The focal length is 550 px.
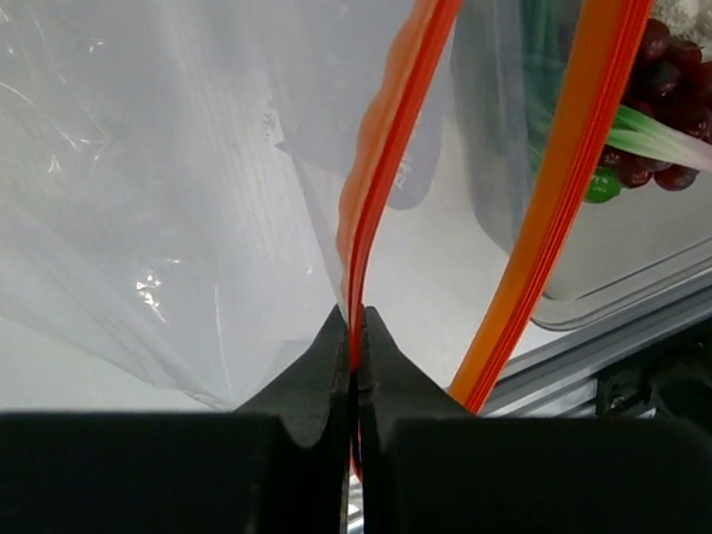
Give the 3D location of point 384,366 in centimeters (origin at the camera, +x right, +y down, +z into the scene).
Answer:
(0.5, 1.7, 9.9)

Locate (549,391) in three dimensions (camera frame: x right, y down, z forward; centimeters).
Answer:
(16.0, 10.3, 45.6)

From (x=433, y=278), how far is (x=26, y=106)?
24.0cm

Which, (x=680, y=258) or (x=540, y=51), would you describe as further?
(x=680, y=258)

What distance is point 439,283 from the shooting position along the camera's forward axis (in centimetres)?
36.2

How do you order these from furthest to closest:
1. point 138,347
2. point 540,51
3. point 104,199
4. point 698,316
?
point 698,316 > point 138,347 > point 104,199 > point 540,51

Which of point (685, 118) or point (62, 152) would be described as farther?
point (685, 118)

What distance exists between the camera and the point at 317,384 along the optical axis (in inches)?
3.56

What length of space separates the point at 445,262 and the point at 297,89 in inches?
5.79

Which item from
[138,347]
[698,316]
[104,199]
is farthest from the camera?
[698,316]

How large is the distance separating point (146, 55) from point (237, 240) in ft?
0.330

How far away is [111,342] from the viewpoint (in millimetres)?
295

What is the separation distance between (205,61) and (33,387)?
190 mm

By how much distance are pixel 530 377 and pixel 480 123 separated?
0.735ft

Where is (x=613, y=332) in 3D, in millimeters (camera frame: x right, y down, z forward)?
(218, 55, 463)

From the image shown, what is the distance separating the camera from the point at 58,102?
238 millimetres

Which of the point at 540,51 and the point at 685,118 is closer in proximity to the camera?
the point at 540,51

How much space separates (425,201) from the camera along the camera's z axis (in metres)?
0.330

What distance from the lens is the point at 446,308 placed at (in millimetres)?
373

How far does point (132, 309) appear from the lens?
29.2cm

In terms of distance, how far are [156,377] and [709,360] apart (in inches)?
17.41

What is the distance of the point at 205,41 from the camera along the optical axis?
24.9 centimetres

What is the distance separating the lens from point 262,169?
0.935 feet
